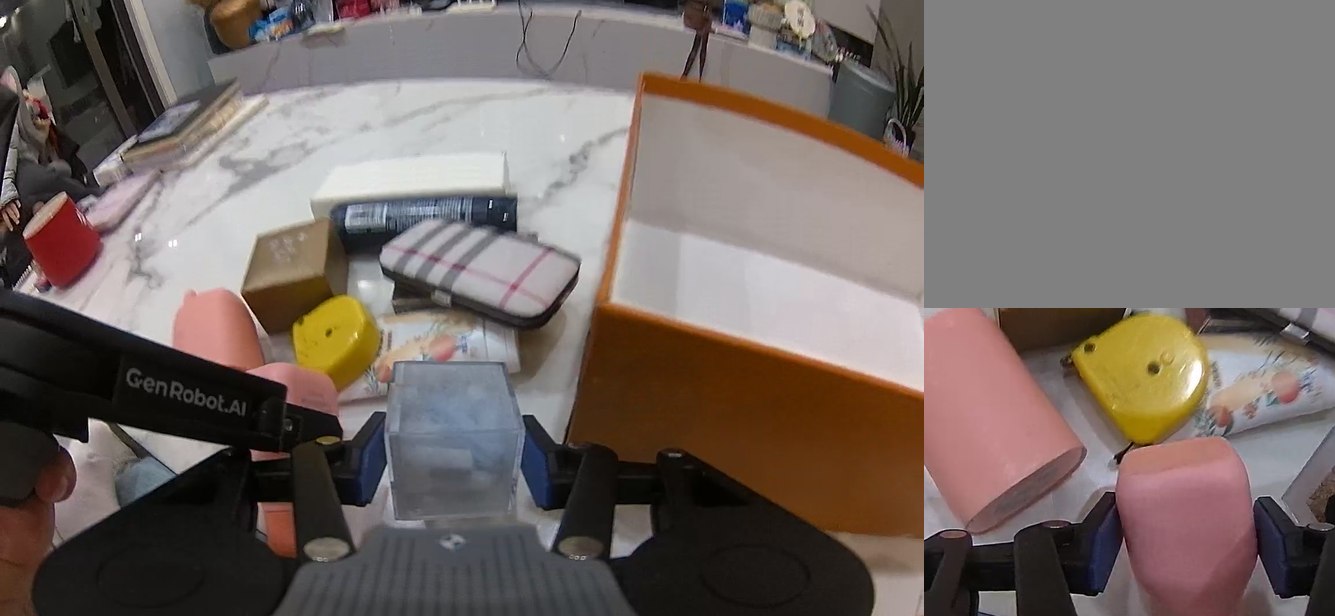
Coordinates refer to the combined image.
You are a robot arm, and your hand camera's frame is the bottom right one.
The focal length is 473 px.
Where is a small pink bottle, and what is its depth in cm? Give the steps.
Position in the image: (1185, 510)
Endpoints: (1126, 549), (1255, 531)
Span in pixels = sqrt((1255 - 1126)^2 + (549 - 531)^2) = 130 px
True span: about 3.7 cm
Distance = focal length * true span / span in pixels = 473 * 3.7 / 130 = 13.5 cm
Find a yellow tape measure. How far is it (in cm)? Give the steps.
Position in the image: (1147, 377)
Endpoints: (1114, 324), (1185, 421)
Span in pixels = sqrt((1185 - 1114)^2 + (421 - 324)^2) = 120 px
True span: about 5.3 cm
Distance = focal length * true span / span in pixels = 473 * 5.3 / 120 = 20.9 cm
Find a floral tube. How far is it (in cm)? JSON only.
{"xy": [1273, 396], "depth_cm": 22.1}
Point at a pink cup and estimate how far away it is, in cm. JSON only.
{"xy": [970, 402], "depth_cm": 14.8}
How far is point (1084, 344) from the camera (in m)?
0.204
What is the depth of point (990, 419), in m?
0.147
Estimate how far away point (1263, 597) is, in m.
0.206
